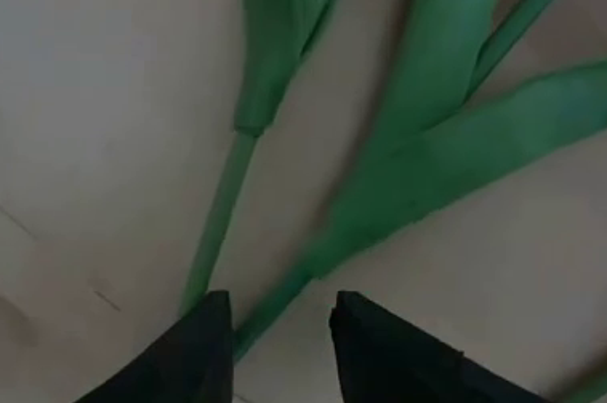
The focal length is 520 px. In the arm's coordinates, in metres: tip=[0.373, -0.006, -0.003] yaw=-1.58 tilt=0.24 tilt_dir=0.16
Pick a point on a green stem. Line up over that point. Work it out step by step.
Green stem: pixel (285, 299)
Spot straight below the gripper: (288, 310)
Error right in the picture ≈ -0.001 m
Error up in the picture ≈ 0.003 m
Picture right, in the arm's axes = (cos(yaw), sin(yaw)) = (cos(-1.58), sin(-1.58)) = (-0.009, -1.000)
Picture up, in the arm's axes = (-sin(yaw), cos(yaw)) = (1.000, -0.009)
Move = error right × picture right + error up × picture up = -0.001 × (-0.009, -1.000) + 0.003 × (1.000, -0.009) = (0.003, 0.001) m
Target = tip + move = (0.373, -0.006) + (0.003, 0.001) = (0.376, -0.005) m
Length of the move = √(0.003² + 0.001²) = 0.003 m
Lined up to begin with (within 0.02 m)? 0.003 < 0.02, so yes
